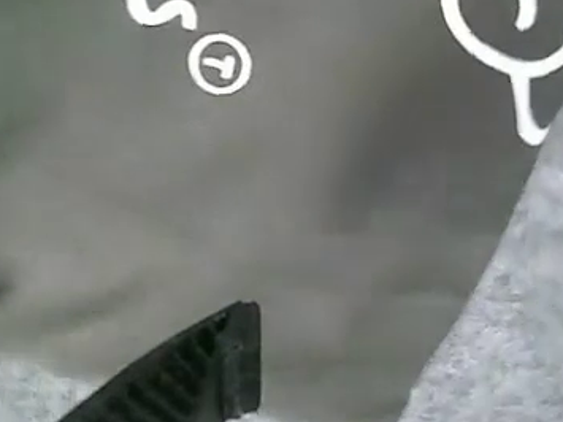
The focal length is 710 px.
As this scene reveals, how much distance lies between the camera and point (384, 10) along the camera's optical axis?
153 millimetres

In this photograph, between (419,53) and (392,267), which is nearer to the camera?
(419,53)

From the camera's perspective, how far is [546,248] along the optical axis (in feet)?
0.587

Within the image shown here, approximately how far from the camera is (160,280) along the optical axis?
0.190 metres

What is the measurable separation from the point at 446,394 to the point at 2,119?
13.9cm

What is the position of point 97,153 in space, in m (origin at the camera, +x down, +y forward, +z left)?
(-0.014, 0.173, 0.044)

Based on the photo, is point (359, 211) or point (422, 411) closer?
point (359, 211)

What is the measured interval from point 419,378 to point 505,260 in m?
0.044

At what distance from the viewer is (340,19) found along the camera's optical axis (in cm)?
15.5

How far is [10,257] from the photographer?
0.189m

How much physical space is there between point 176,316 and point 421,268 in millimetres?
67

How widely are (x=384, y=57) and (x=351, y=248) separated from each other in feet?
0.165

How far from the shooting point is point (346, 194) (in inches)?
6.88

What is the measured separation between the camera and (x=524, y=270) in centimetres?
18.3

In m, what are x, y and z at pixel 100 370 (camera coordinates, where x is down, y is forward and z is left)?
(0.045, 0.206, 0.051)

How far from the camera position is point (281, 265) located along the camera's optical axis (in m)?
0.186

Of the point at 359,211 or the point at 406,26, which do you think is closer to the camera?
the point at 406,26

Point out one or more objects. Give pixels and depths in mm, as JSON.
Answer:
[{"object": "folded dark green shirt", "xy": [183, 192], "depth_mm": 177}]
